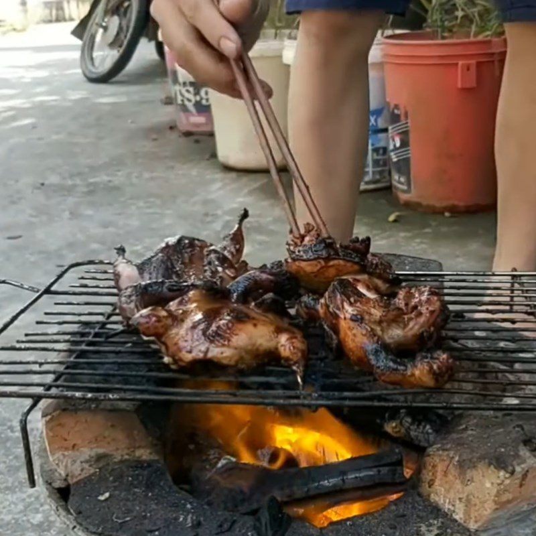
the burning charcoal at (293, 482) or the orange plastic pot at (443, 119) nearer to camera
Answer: The burning charcoal.
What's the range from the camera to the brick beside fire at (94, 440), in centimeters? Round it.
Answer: 126 centimeters.
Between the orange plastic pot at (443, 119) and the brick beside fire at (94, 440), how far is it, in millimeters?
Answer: 1388 millimeters.
